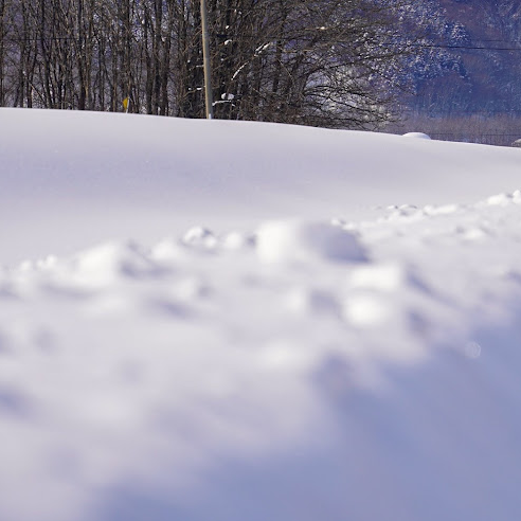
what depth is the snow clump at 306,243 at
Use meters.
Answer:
2.40
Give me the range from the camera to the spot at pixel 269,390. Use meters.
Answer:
1.87
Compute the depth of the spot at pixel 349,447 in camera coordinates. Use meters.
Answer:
1.82
